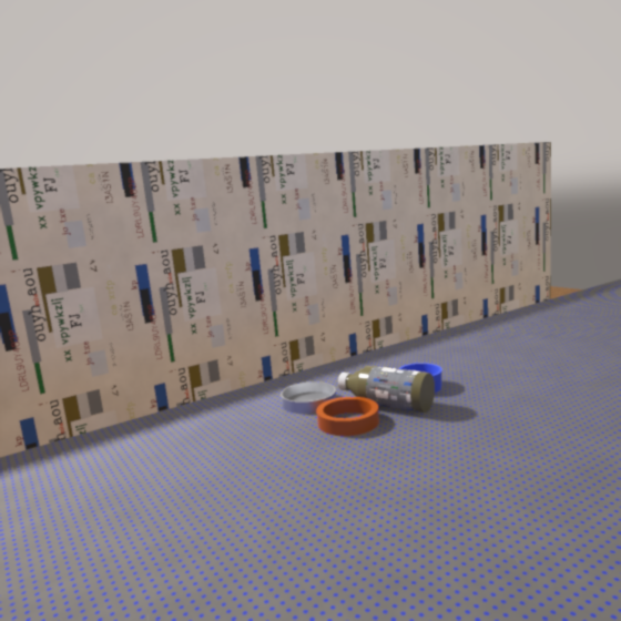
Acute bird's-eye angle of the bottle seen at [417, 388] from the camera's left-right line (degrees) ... 33
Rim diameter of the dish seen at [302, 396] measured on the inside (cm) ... 9.0
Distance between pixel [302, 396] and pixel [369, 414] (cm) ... 18.6
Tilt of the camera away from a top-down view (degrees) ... 78
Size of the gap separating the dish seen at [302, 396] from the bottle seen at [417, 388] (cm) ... 0.7
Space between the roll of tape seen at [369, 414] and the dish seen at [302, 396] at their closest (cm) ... 1.9
